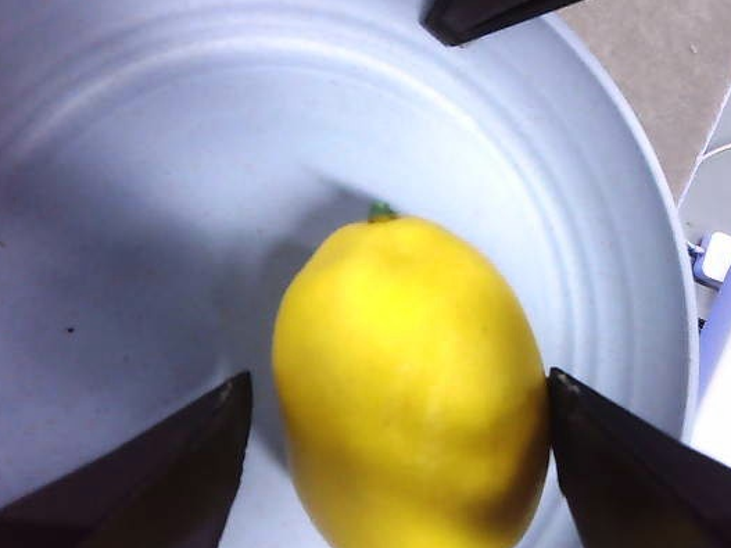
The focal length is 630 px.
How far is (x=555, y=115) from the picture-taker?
0.186 m

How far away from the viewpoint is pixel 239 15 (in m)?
0.176

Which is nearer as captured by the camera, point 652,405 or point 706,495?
point 706,495

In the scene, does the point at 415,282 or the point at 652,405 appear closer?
the point at 415,282

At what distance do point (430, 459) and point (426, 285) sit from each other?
4.2cm

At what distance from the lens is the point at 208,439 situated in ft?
0.324

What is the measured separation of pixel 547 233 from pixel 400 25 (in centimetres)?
7.7

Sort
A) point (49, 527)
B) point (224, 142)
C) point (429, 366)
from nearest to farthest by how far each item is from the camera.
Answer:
1. point (49, 527)
2. point (429, 366)
3. point (224, 142)

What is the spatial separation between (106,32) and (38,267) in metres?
0.063

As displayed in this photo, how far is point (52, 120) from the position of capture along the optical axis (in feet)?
0.550

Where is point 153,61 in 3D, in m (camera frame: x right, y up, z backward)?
(-0.058, 0.058, -0.176)

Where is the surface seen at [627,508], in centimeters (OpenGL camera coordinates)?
(3.7, -3.3, -8.7)

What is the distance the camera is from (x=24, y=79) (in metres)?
0.161

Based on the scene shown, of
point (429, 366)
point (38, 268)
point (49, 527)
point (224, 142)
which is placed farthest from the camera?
point (224, 142)

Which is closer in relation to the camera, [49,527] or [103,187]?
[49,527]

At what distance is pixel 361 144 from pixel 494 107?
0.043 metres

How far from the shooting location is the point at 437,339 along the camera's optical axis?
11.8 cm

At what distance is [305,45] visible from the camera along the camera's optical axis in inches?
7.20

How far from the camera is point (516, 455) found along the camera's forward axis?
11.4 centimetres

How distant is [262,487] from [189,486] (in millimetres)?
81

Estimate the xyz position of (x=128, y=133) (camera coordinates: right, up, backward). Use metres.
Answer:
(-0.064, 0.038, -0.173)

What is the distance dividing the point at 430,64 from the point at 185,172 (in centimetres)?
7.8

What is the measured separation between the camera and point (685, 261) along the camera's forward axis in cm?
17.7
